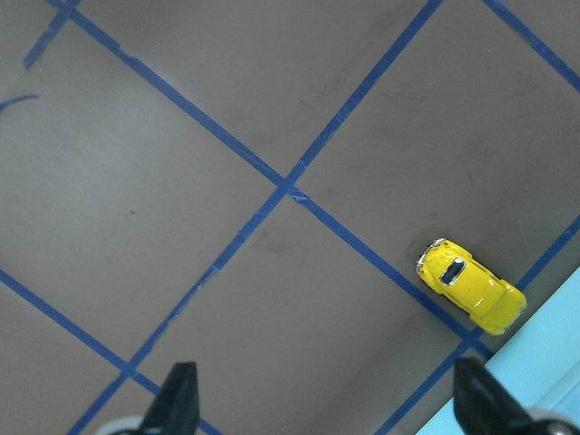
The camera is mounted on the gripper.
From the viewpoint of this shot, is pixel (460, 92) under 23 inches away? yes
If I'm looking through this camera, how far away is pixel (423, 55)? 14.6 inches
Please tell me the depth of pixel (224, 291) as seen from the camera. 15.9 inches
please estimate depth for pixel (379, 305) 16.0 inches
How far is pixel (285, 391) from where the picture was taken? 16.5 inches
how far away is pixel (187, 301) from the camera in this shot 16.0 inches
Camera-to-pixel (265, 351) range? 16.3 inches
